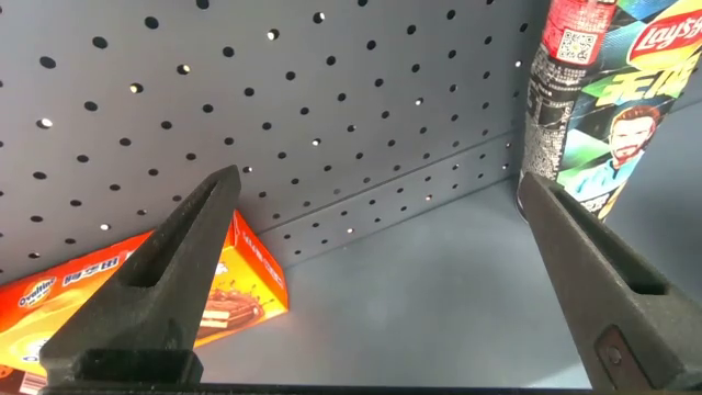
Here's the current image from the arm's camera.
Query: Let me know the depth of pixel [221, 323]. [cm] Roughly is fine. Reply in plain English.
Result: It's about 28 centimeters away.
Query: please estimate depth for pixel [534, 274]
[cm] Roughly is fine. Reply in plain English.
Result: That's 28 centimeters.
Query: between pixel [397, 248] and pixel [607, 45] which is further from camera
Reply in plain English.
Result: Pixel [397, 248] is further away.
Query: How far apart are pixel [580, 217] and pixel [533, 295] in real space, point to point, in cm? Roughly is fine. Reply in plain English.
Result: The distance is about 19 centimeters.
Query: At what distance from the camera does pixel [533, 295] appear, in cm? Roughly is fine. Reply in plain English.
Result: Looks like 27 centimeters.
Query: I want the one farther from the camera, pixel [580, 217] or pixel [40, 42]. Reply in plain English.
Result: I think pixel [40, 42].
